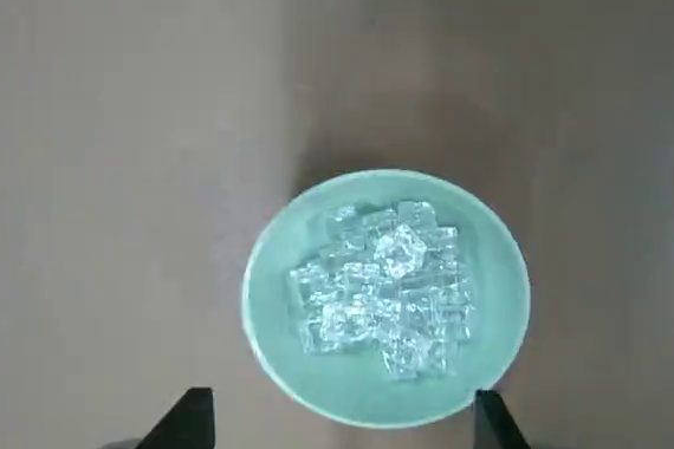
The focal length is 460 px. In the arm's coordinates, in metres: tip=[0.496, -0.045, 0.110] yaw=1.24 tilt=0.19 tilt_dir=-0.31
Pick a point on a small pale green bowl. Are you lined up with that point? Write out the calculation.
Small pale green bowl: pixel (347, 389)
Going straight down, the gripper lands at: (357, 287)
Offset right in the picture ≈ -0.007 m
Offset up in the picture ≈ -0.054 m
Picture right, in the arm's axes = (cos(yaw), sin(yaw)) = (cos(1.24), sin(1.24)) = (0.325, 0.946)
Picture up, in the arm's axes = (-sin(yaw), cos(yaw)) = (-0.946, 0.325)
Move = offset right × picture right + offset up × picture up = -0.007 × (0.325, 0.946) + (-0.054) × (-0.946, 0.325) = (0.049, -0.024) m
Target = tip + move = (0.496, -0.045) + (0.049, -0.024) = (0.545, -0.069) m
Distance to move = √(0.049² + (-0.024)²) = 0.055 m
Lined up (within 0.02 m)? 0.055 ≥ 0.02, so no
